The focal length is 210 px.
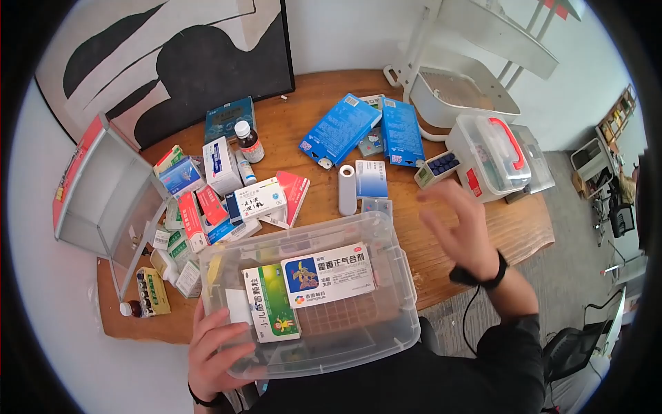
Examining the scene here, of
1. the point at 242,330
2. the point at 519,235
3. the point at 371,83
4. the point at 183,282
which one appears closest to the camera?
the point at 242,330

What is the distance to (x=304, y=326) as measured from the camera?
1.155 ft

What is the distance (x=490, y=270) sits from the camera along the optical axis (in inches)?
9.36

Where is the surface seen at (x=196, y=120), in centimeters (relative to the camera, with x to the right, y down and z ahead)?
(-40.7, -24.8, 50.8)

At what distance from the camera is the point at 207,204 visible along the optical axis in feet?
1.244

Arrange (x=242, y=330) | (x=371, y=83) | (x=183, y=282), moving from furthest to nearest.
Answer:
1. (x=371, y=83)
2. (x=183, y=282)
3. (x=242, y=330)

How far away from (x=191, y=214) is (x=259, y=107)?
356 mm

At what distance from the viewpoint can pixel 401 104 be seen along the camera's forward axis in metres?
0.491

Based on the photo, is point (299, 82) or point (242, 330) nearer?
point (242, 330)

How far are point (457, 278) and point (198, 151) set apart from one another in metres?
0.675

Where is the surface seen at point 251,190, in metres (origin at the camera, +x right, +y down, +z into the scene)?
(-0.161, -0.026, 0.405)

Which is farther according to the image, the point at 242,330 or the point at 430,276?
the point at 430,276

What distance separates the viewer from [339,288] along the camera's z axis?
33.7cm

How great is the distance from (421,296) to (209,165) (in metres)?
0.522

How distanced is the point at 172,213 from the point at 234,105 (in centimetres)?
33.2

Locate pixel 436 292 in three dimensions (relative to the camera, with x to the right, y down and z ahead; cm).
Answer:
(22.2, 19.0, 38.2)

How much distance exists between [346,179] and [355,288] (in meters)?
0.223

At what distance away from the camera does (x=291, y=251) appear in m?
0.357

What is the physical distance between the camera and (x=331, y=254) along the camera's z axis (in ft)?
1.173

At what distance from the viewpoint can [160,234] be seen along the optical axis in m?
0.350

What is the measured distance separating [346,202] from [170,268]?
0.418 metres

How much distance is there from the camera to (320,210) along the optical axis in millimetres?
433

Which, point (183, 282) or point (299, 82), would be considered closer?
point (183, 282)
